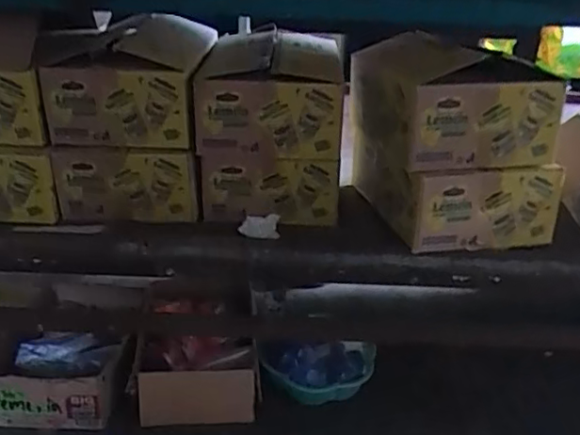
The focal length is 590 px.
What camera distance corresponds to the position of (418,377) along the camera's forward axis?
1.23 meters

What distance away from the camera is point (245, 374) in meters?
1.20

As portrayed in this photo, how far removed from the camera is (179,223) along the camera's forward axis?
1033 millimetres

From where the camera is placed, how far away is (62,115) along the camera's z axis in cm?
102.2

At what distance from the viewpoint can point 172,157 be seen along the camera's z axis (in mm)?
1013

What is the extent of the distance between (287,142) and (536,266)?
45.4 cm

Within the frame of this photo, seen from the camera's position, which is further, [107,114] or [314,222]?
[314,222]

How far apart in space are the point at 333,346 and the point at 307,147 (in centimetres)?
49.4

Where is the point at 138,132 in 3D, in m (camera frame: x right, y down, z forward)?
(-0.251, -0.142, 0.986)

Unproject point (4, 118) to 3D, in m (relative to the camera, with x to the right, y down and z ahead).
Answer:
(-0.475, -0.165, 0.984)

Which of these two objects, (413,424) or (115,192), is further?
(413,424)

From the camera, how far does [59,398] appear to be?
1.16 m

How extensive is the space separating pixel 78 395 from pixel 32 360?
0.15 m

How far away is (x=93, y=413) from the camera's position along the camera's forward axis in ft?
3.84

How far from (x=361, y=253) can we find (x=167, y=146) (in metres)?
0.37

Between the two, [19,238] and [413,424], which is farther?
[413,424]

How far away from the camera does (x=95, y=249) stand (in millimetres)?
940

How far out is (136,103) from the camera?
3.148 feet

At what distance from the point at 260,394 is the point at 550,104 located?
0.76 m

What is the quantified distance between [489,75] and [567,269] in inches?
13.43

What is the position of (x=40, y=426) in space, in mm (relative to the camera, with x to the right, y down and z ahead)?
(-494, 414, 1176)
